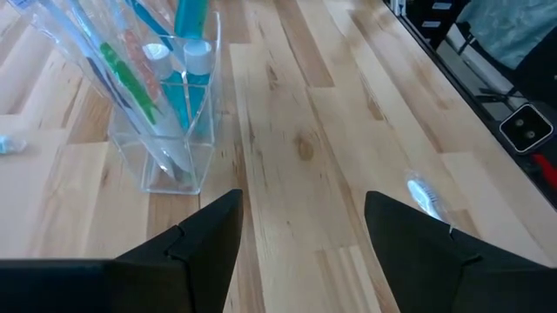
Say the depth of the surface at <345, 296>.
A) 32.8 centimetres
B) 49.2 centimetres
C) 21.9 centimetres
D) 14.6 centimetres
C
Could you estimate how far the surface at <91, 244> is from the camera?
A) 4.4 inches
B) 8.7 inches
B
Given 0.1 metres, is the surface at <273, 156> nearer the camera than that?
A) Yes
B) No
B
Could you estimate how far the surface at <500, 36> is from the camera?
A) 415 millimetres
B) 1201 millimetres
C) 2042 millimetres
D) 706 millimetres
C
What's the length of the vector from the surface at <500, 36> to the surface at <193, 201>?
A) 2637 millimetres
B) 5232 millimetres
A
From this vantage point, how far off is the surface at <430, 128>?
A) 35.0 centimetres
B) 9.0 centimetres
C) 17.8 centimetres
A
